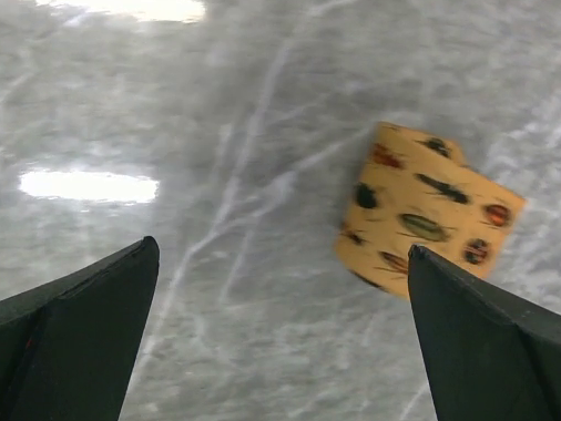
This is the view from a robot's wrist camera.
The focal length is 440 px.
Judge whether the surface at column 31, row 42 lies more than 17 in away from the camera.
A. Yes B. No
B.
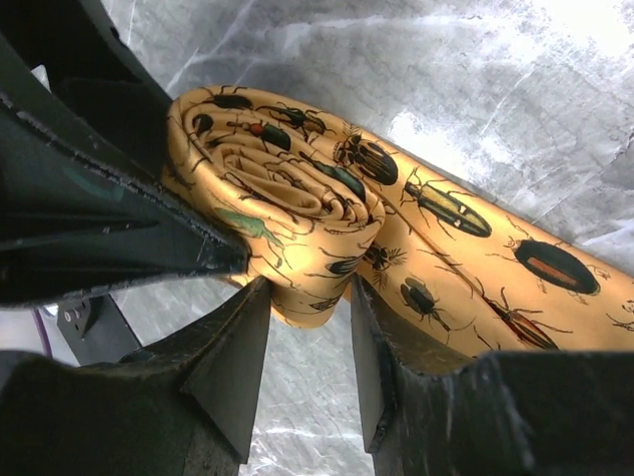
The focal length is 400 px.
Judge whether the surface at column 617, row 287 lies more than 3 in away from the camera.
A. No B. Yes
B.
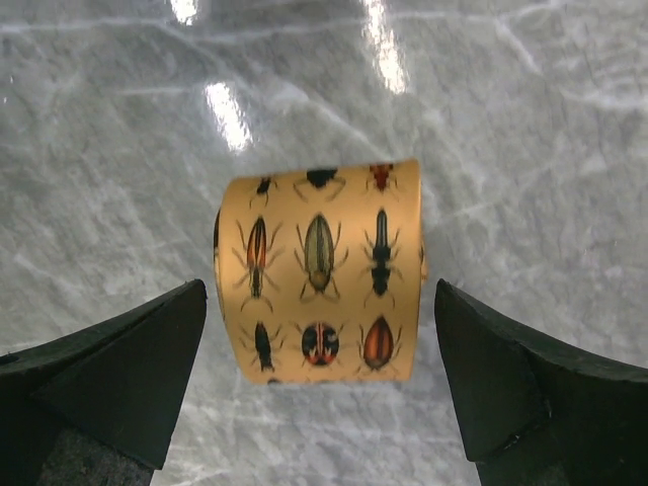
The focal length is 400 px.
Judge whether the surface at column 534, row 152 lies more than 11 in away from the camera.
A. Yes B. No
B.
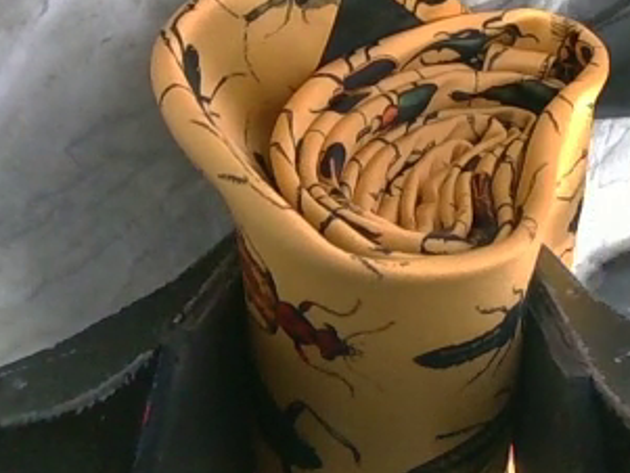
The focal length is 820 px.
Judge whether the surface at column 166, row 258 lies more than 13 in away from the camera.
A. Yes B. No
B.
